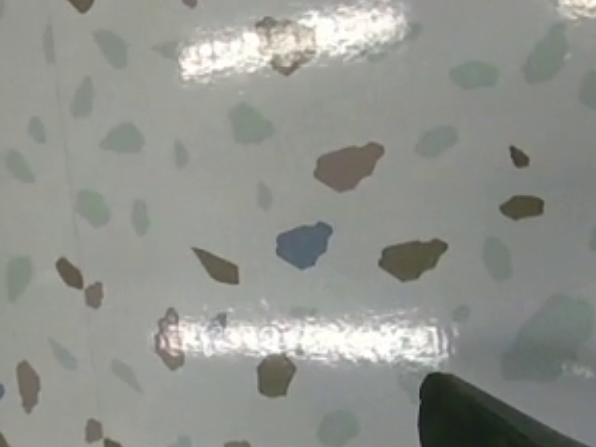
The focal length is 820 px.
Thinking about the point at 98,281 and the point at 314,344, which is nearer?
the point at 314,344

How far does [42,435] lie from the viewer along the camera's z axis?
0.297 m

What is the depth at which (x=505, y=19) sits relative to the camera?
0.684 feet

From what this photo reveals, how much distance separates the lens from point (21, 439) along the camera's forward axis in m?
0.303

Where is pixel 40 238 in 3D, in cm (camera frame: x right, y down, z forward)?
(-9.2, 0.5, 28.4)

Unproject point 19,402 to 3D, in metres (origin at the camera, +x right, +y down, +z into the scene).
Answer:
(-0.107, 0.069, 0.301)

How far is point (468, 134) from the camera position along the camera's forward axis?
0.706ft

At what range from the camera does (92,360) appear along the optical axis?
0.281 metres

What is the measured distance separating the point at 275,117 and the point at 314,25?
2.7cm

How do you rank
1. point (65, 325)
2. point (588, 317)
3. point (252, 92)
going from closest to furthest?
point (588, 317), point (252, 92), point (65, 325)

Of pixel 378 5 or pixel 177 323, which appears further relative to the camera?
pixel 177 323

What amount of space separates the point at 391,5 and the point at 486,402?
0.124 metres

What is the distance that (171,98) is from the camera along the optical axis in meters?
0.253

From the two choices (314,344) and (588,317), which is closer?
(588,317)

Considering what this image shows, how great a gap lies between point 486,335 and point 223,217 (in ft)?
0.276

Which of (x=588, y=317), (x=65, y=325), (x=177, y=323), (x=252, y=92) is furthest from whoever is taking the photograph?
(x=65, y=325)

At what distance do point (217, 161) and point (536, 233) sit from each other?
3.69 inches

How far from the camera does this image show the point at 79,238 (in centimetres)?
27.6

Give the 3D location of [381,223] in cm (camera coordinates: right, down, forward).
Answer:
(2.2, 0.0, 22.8)

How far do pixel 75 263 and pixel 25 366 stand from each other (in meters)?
0.051

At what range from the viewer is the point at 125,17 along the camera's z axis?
25.6 cm

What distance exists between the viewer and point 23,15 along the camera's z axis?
27.4 centimetres

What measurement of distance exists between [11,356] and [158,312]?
0.075 metres
